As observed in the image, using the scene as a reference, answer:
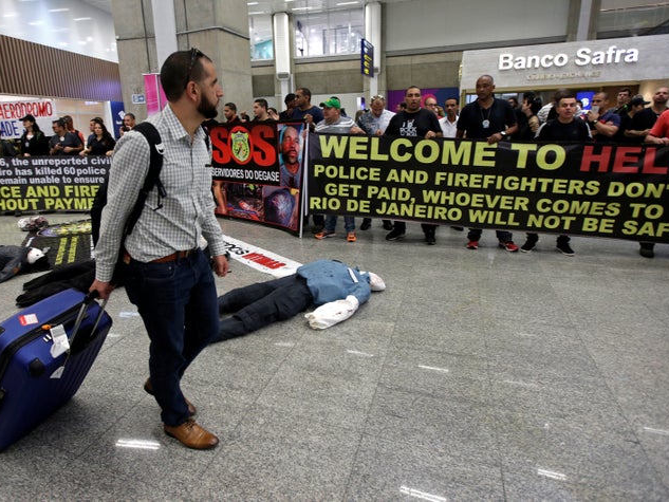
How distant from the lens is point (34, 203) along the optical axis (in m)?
7.52

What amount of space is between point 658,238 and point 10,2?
57.7ft

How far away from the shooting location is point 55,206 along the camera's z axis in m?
7.53

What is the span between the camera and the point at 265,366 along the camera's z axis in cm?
273

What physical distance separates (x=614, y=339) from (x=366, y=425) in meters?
2.09

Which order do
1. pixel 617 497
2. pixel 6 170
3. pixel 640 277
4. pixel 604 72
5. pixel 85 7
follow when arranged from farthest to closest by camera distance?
pixel 85 7 > pixel 604 72 > pixel 6 170 > pixel 640 277 > pixel 617 497

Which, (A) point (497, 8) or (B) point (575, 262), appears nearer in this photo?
(B) point (575, 262)

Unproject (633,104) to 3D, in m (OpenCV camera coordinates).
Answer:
(4.43, -2.18, 6.24)

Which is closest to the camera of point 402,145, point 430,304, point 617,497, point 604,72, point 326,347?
point 617,497

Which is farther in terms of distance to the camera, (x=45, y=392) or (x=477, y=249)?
(x=477, y=249)

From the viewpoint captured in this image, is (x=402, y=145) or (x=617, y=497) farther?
(x=402, y=145)

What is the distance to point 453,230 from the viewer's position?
6.35 meters

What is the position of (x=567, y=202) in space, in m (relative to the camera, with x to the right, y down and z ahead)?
(2.75, -0.57, 4.97)

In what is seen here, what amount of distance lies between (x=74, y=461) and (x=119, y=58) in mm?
9393

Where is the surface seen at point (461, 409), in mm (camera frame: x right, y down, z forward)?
(693, 866, 2302)

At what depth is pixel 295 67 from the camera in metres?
20.0

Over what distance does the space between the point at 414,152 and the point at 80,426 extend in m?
4.40

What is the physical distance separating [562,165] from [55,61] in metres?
16.8

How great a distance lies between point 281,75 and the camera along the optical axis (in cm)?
1963

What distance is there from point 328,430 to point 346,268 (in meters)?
1.73

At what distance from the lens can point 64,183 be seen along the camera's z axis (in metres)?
7.44

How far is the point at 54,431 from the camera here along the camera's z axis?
7.02 feet

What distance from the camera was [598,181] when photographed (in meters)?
4.85
